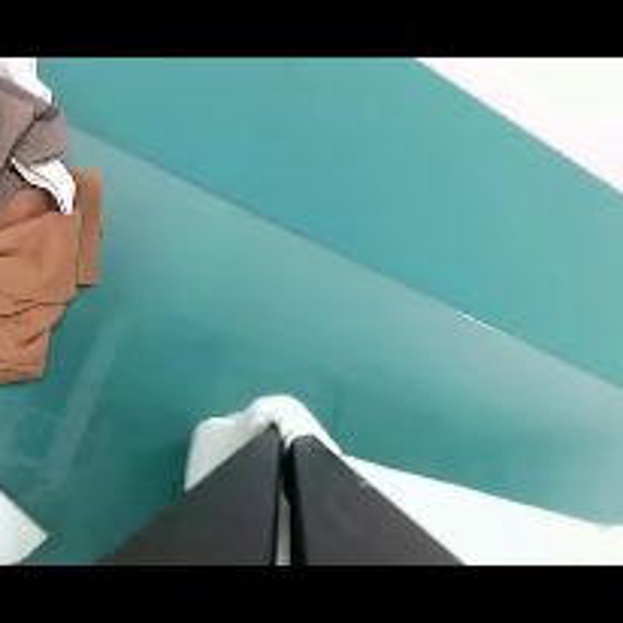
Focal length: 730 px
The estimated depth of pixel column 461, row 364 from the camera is 80.7 cm.
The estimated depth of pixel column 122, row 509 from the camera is 56.0 cm.
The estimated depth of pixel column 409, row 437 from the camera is 73.5 cm.
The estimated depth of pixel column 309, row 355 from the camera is 70.2 cm.
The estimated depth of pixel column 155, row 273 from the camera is 64.2 cm.
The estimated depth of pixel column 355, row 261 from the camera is 77.8 cm.
